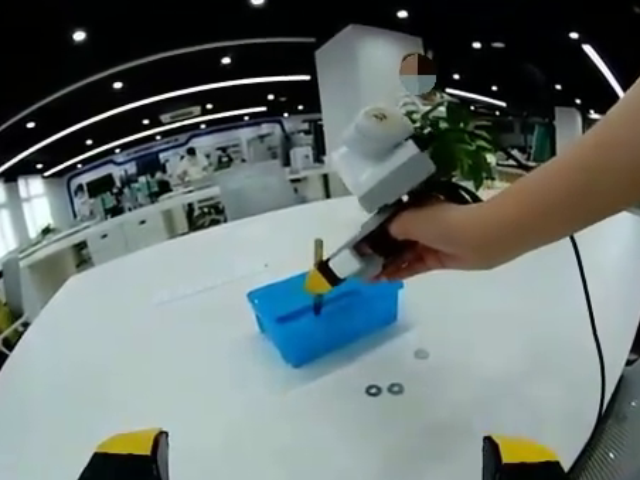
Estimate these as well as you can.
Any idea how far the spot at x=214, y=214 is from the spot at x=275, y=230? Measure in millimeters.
3845
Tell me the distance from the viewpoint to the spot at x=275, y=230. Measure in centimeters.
88.8
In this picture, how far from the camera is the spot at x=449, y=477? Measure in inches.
6.0
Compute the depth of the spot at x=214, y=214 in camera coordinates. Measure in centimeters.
441.2
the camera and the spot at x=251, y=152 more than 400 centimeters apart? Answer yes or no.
Yes
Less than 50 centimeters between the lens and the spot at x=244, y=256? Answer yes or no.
No
